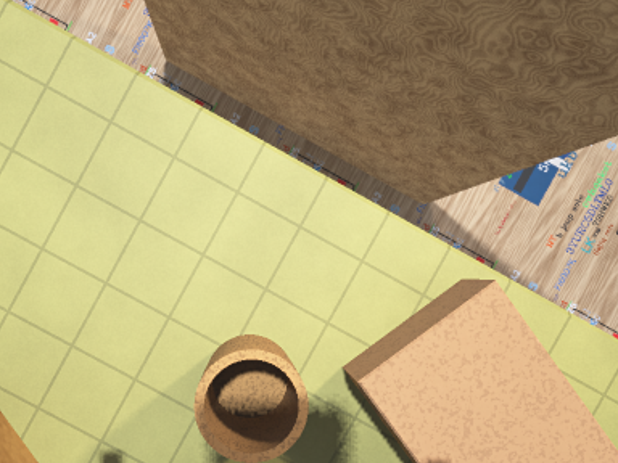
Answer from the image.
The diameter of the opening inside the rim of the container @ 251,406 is 2.9 cm.
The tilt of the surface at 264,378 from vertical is 90°.
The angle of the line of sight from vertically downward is 8°.
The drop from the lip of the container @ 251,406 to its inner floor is 3.9 cm.
